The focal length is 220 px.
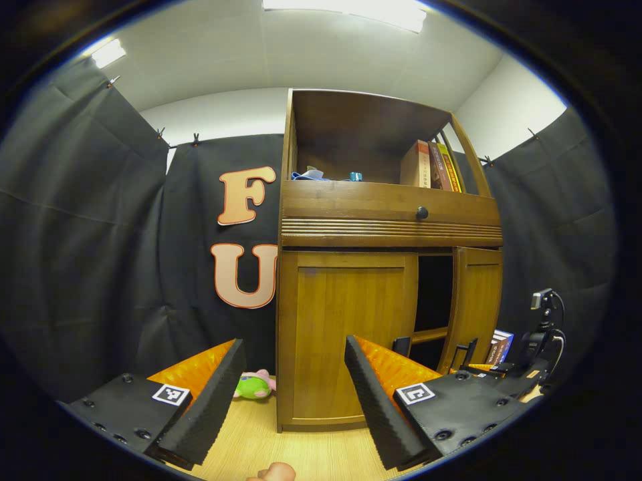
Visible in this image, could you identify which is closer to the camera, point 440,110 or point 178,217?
point 440,110

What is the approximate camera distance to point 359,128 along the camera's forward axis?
77.3 centimetres

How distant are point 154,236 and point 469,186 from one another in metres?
1.742

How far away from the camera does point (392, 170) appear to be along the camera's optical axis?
892mm

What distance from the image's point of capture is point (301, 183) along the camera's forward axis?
436mm

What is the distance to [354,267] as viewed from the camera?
0.414 meters

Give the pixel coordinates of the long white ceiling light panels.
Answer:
(348, 10)

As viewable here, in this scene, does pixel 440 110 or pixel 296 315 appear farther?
pixel 440 110

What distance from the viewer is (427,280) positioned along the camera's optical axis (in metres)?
0.433

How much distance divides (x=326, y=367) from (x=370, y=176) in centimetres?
83.2

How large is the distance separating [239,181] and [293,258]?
0.781m

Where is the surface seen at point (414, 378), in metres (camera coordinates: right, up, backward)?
(0.051, -0.079, -0.081)

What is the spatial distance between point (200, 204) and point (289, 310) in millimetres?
869

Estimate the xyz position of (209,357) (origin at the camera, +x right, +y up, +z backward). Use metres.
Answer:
(-0.066, -0.084, -0.101)

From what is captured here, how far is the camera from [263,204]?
954 millimetres

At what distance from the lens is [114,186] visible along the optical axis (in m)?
0.519

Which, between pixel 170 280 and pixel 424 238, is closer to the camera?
pixel 424 238

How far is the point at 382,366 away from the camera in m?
0.100
